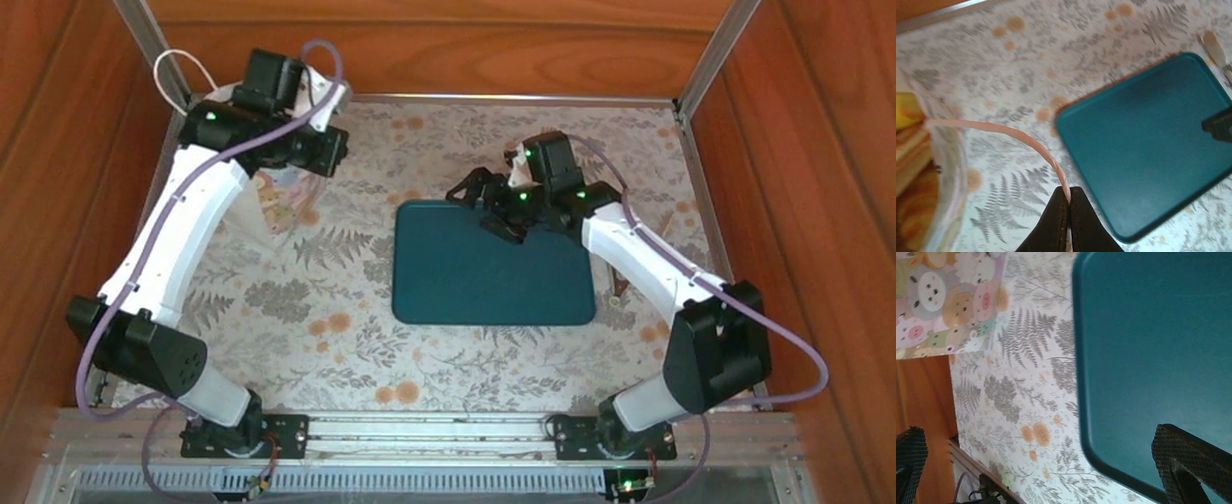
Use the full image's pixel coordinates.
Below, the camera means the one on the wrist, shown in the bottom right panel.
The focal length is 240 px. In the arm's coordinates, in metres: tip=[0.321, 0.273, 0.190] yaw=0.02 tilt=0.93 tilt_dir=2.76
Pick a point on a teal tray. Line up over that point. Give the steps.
Teal tray: pixel (1158, 330)
Spot straight below the gripper: (1197, 373)
Gap right in the image ≈ -0.033 m
Gap up in the image ≈ 0.036 m
Image right, in the arm's axes = (cos(yaw), sin(yaw)) = (cos(0.02), sin(0.02)) = (1.000, 0.020)
Image up, in the arm's axes = (-sin(yaw), cos(yaw)) = (-0.020, 1.000)
Move = gap right * image right + gap up * image up = -0.033 * (1.000, 0.020) + 0.036 * (-0.020, 1.000) = (-0.034, 0.035) m
Goal = tip + move = (0.321, 0.273) + (-0.034, 0.035) = (0.287, 0.308) m
Distance to move = sqrt((-0.034)^2 + 0.035^2) = 0.049 m
Lined up before the move (within 0.02 m)? 0.049 >= 0.02, so no
